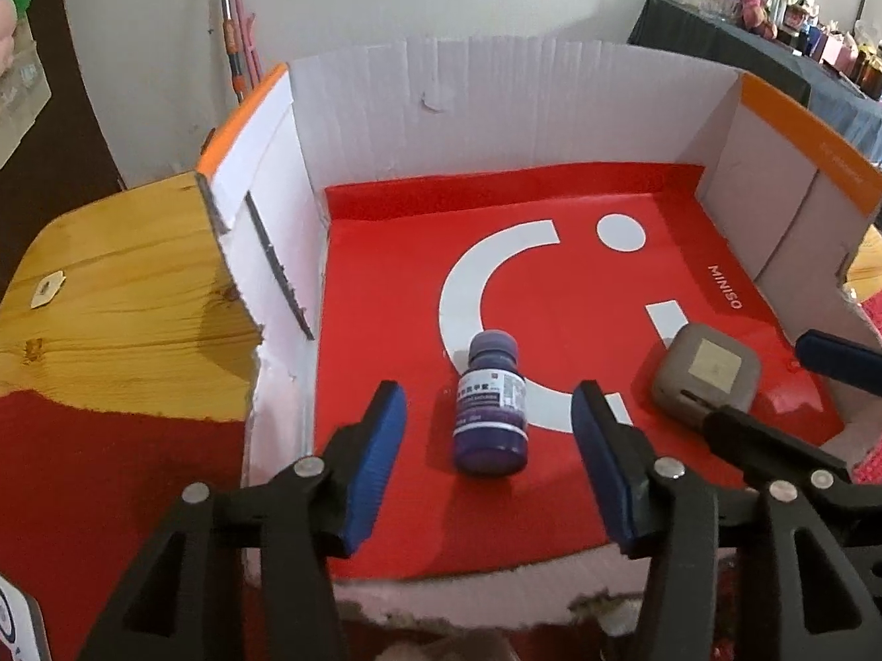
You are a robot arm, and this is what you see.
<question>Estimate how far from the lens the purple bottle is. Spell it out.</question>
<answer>fourteen centimetres</answer>
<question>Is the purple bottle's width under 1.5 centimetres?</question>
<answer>no</answer>
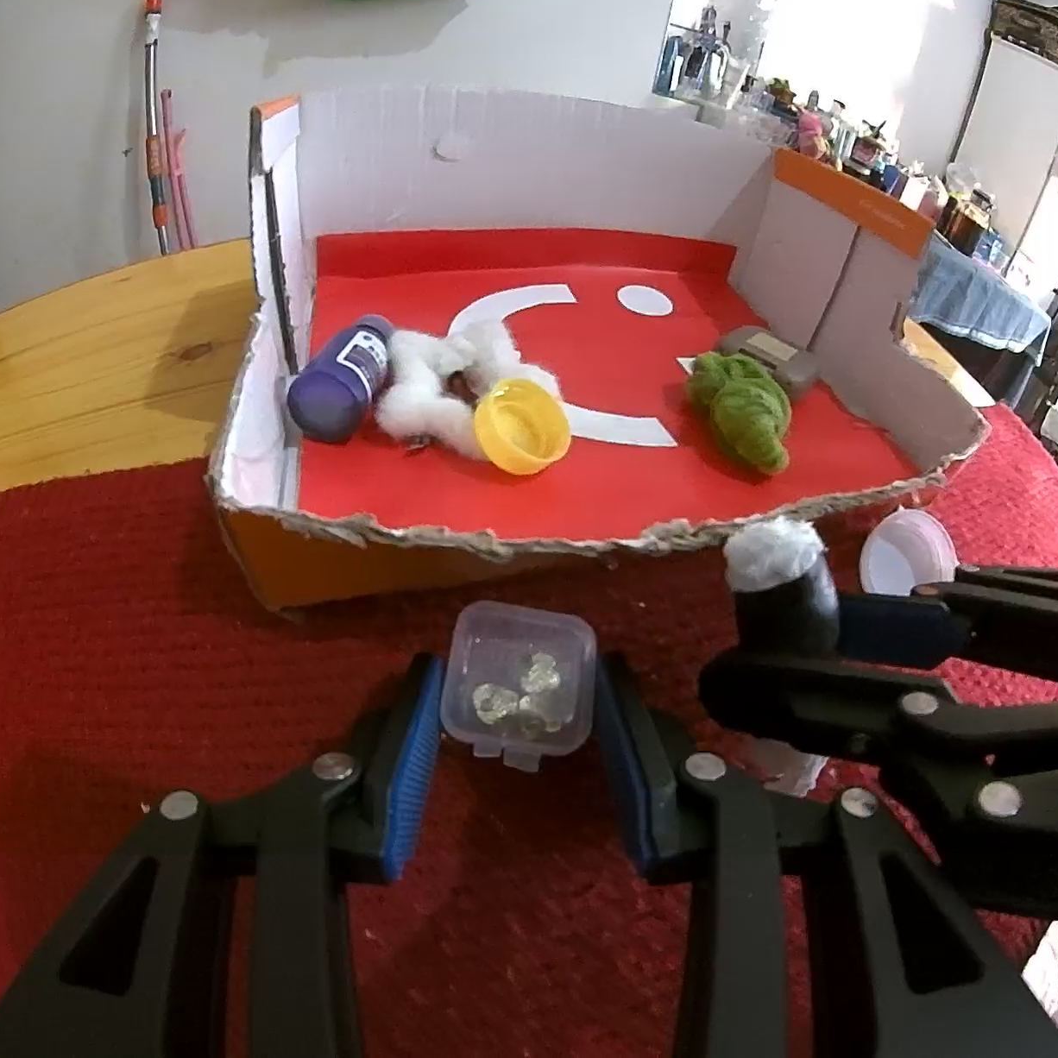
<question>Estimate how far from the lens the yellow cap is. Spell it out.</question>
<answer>sixteen centimetres</answer>
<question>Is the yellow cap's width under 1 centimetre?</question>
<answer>no</answer>
